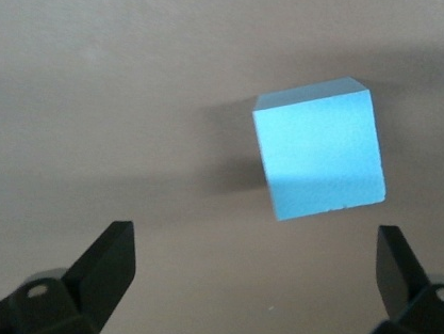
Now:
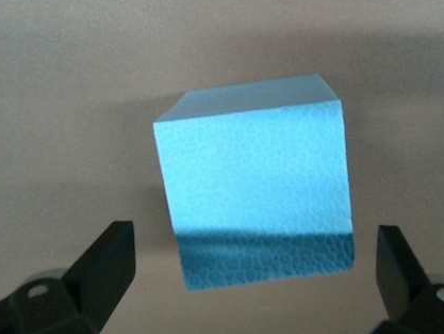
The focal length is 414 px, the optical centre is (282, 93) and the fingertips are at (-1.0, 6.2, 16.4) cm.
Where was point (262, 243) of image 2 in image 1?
[325, 186]
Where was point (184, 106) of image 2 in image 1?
[264, 102]
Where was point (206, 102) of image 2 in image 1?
[278, 99]
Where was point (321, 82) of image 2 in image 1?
[353, 81]
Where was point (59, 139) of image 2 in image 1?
[170, 135]
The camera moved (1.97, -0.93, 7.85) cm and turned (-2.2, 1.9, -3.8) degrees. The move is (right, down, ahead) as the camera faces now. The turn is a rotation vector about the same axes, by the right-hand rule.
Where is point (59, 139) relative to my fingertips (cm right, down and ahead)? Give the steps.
Same point in image 1: (170, 135)
Lens distortion: small
Without the rotation = (170, 135) rotated by (2.2, -1.9, 3.8) degrees = (153, 111)
Shift in x = 153 - 59 = 94 px
Pixels from centre = 153 - 282 = -129 px
Depth = (focal length * move right - pixels from centre * move ahead) / shift = (414 * 1.97 - (-129) * 7.85) / 94 = (815.58 - (-1012.65)) / 94 = 1828.23 / 94 = 19.4 cm
Right of the camera = (x - centre x) * depth / focal length = (59 - 282) * 19.4 / 414 = -10.4 cm
Down from the camera = (y - centre y) * depth / focal length = (139 - 93) * 19.4 / 414 = 2.2 cm
Offset = (right, down, depth) - fingertips = (-10.4, 2.2, 19.4) - (-1.0, 6.2, 16.4) = (-9.4, -4.0, 3.0) cm
Between the fingers? no
